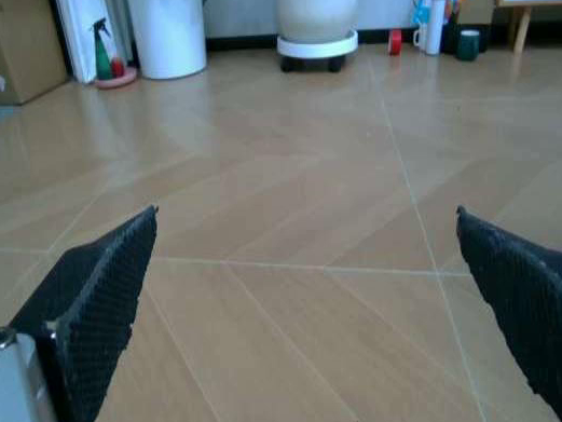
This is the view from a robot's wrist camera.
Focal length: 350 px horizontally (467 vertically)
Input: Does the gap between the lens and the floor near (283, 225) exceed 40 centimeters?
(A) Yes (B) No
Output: A
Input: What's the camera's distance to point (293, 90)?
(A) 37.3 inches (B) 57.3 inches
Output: B
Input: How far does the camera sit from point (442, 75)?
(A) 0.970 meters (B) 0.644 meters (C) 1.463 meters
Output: C
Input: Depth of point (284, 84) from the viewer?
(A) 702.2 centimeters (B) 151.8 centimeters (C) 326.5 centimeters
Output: B
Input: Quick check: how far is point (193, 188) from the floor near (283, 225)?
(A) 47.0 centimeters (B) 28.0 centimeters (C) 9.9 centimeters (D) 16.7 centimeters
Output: B
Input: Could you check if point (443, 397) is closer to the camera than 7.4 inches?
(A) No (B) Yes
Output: A
